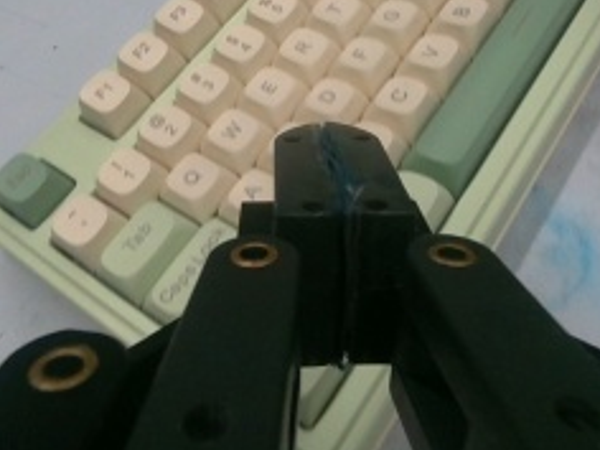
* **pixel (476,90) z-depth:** 157 mm.
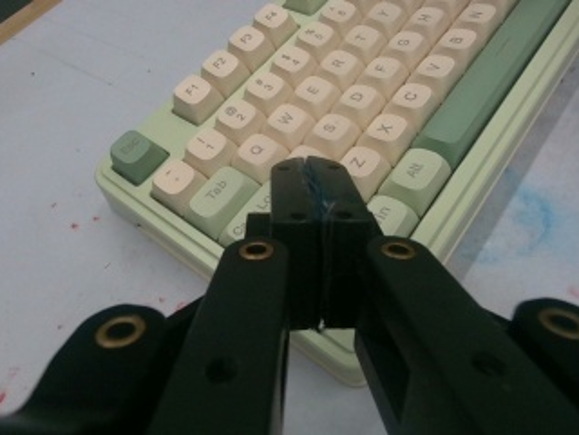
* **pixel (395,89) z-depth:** 164 mm.
